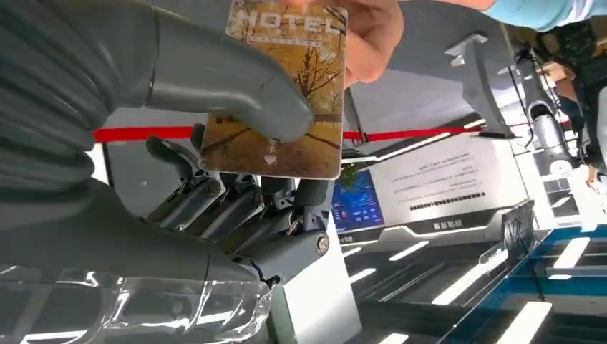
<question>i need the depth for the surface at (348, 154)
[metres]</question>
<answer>1.300</answer>
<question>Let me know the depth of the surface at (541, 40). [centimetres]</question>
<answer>130.1</answer>
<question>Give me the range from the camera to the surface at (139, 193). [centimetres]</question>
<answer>313.5</answer>
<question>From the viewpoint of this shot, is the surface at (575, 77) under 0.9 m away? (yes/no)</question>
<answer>No</answer>
